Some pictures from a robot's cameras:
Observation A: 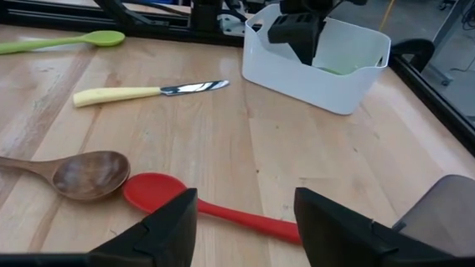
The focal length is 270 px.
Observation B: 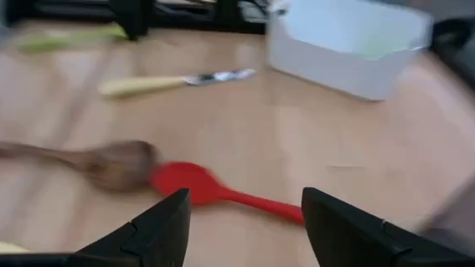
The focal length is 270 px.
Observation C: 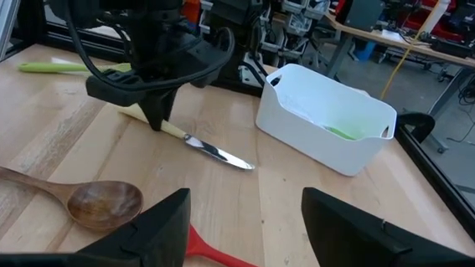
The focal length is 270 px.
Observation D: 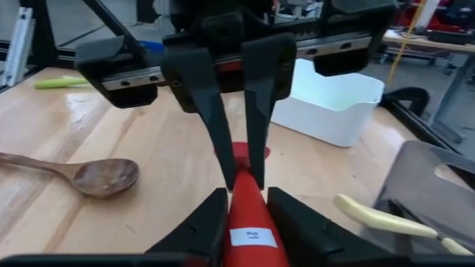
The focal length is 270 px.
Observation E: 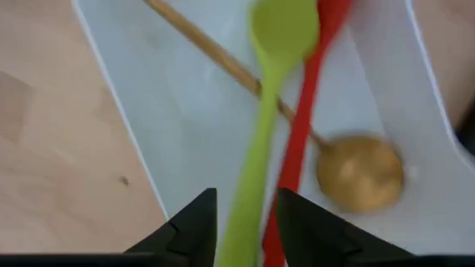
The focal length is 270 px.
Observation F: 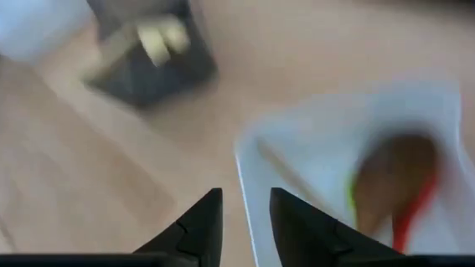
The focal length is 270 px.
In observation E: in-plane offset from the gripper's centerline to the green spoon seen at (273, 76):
right by 1.9 centimeters, then up by 4.3 centimeters
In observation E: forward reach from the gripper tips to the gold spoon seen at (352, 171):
5.4 centimeters
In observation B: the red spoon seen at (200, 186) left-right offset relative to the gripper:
left by 2.8 centimeters
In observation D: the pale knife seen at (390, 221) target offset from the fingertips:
right by 12.1 centimeters, then down by 6.8 centimeters, then forward by 8.1 centimeters
